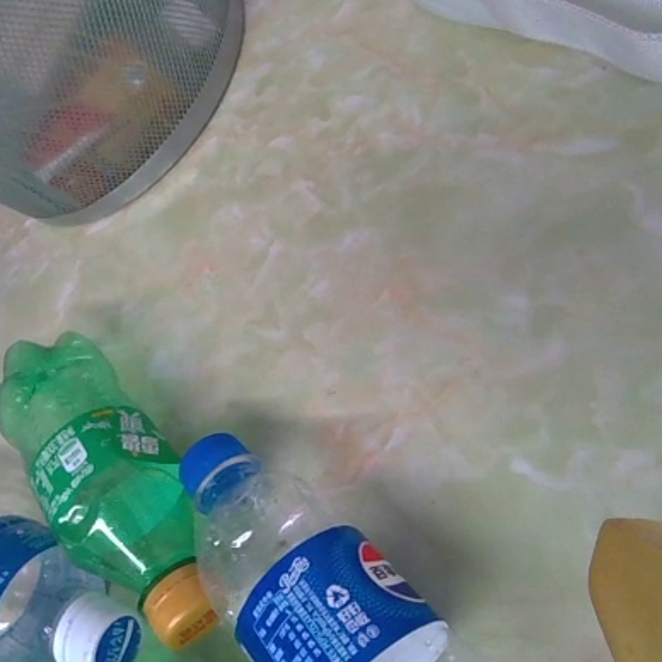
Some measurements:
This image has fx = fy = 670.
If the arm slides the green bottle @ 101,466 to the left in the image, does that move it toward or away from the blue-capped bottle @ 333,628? Away from.
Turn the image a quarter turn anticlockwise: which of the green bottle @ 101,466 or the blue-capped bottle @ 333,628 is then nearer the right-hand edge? The blue-capped bottle.
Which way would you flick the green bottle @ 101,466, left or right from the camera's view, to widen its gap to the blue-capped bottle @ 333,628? Left.
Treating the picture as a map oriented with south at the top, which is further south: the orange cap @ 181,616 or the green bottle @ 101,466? The green bottle.
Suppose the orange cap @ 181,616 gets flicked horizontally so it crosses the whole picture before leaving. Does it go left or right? Right.
